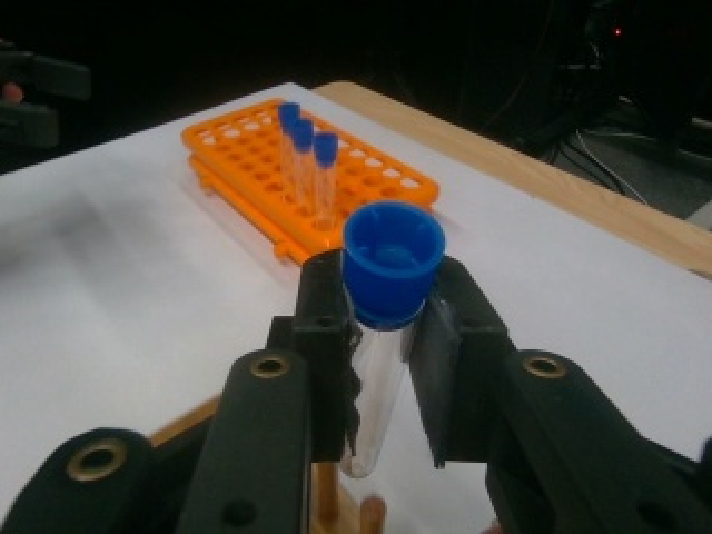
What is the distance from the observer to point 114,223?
43.8 centimetres

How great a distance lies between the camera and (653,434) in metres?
0.282

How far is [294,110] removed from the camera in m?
0.332

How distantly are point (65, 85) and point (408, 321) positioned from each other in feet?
1.299

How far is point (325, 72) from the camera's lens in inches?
60.33

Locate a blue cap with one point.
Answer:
[392, 263]

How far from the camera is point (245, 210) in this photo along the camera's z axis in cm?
41.8

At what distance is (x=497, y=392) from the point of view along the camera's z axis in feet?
0.243

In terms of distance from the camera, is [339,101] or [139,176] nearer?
[139,176]

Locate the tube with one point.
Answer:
(377,388)

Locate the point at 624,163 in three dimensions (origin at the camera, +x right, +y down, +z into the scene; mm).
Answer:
(946, -367, 1754)

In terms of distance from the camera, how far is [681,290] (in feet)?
1.211

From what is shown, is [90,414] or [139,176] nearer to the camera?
[90,414]

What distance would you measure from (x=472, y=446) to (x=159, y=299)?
330 mm

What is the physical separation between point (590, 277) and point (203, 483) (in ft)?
1.264

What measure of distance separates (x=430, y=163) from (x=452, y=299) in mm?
447

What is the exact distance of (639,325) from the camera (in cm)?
34.3

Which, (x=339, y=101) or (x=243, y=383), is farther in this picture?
(x=339, y=101)

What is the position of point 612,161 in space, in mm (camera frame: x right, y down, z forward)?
(917, -379, 1773)
